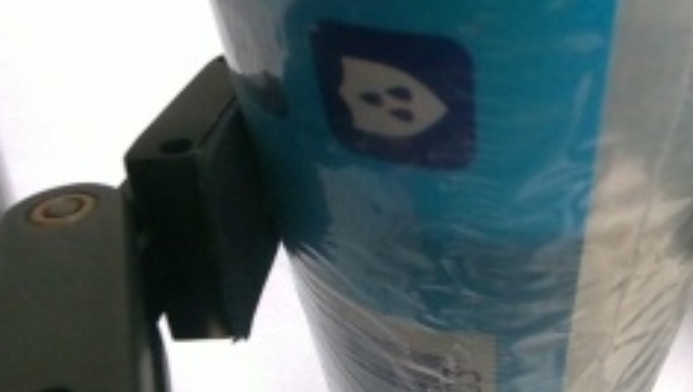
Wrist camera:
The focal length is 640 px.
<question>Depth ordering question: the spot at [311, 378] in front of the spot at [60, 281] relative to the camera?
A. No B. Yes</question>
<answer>A</answer>
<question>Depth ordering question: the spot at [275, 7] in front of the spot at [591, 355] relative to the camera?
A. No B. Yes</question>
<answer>B</answer>
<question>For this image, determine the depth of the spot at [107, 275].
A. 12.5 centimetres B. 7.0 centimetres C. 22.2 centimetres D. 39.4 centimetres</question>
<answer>B</answer>
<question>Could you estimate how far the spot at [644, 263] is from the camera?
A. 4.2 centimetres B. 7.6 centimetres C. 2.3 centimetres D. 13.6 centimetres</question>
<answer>B</answer>
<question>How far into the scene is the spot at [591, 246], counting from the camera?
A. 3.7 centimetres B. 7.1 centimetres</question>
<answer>B</answer>
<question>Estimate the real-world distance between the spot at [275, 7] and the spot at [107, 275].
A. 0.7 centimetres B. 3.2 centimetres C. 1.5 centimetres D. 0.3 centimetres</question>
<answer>B</answer>
